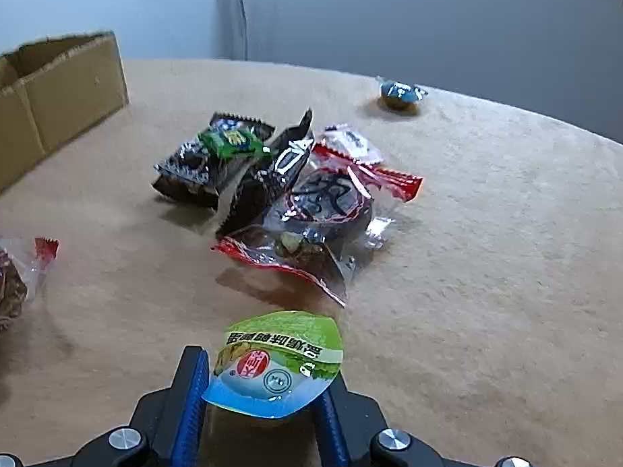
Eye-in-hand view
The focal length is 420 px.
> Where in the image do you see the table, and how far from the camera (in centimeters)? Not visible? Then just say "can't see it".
(x=520, y=301), 14.9 centimetres
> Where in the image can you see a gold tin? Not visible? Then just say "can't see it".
can't see it
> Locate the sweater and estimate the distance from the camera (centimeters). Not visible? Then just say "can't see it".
can't see it
